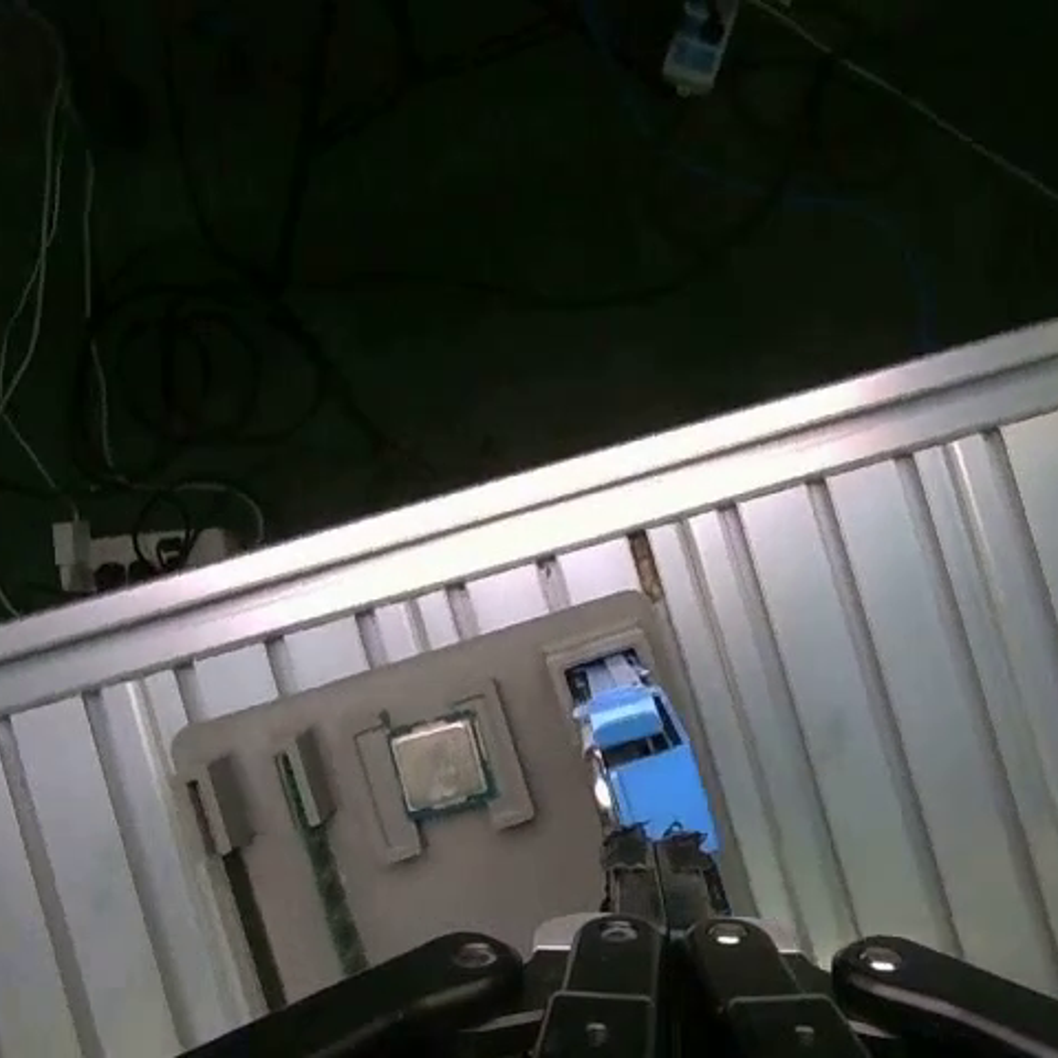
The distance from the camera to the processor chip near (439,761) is 34.4 cm.
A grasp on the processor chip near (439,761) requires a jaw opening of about 3.3 cm.
